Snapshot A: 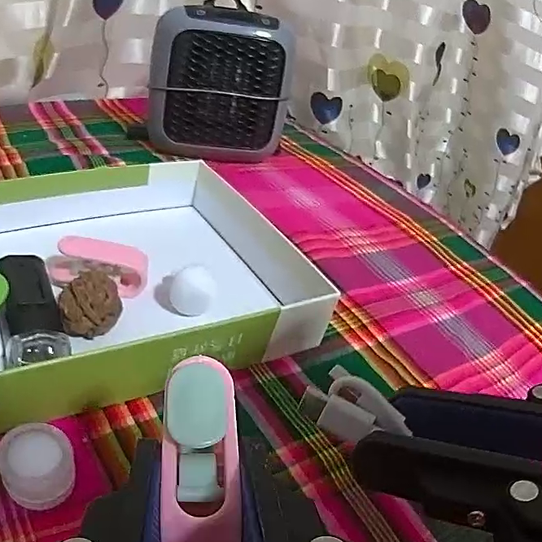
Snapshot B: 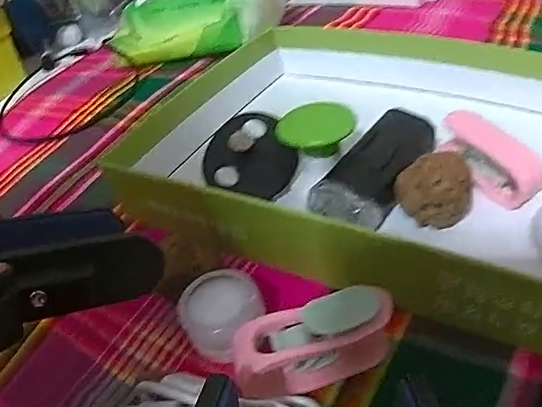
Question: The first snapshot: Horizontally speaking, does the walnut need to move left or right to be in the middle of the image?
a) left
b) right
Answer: b

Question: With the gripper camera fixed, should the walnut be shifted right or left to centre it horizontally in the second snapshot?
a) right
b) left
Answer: b

